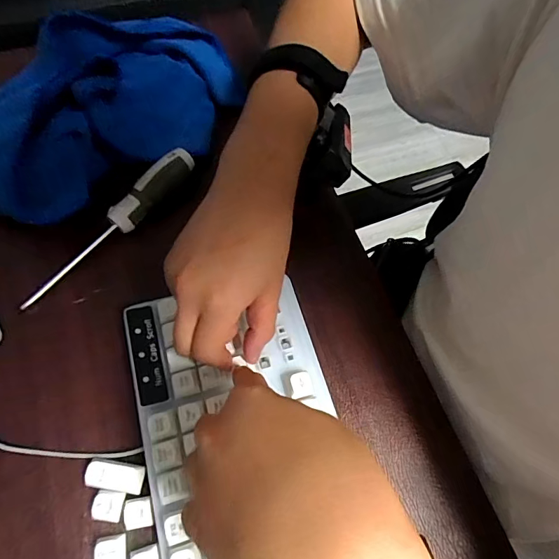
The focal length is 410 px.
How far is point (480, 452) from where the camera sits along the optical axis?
11.52 inches

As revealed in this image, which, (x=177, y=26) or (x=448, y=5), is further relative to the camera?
(x=177, y=26)

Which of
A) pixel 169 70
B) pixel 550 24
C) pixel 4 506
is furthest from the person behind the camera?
pixel 169 70

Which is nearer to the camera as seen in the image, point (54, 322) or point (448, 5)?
point (448, 5)

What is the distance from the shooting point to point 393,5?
0.30m

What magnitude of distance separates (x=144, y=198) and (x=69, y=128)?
0.07 m

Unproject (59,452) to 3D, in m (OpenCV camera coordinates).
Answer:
(-0.149, 0.118, 0.277)

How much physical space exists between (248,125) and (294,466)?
218mm

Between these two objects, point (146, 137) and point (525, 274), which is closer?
point (525, 274)

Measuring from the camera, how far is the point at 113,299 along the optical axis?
0.34m

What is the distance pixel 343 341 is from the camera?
0.32 metres

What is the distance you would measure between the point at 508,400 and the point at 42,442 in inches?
11.92

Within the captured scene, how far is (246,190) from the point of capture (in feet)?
0.82

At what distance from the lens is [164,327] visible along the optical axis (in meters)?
0.30

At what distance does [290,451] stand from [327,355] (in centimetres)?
17.1

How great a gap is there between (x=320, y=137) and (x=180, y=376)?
0.666 feet

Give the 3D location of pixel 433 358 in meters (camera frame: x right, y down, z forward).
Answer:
(0.130, 0.067, 0.340)

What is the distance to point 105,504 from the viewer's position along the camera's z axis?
0.835ft

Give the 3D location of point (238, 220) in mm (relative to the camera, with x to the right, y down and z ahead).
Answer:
(-24, -34, 244)

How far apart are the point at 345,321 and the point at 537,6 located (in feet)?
0.74

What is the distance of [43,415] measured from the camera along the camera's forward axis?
0.944 feet

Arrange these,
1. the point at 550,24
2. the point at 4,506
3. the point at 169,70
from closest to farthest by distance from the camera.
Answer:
the point at 550,24
the point at 4,506
the point at 169,70

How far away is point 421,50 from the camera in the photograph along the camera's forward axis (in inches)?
11.78
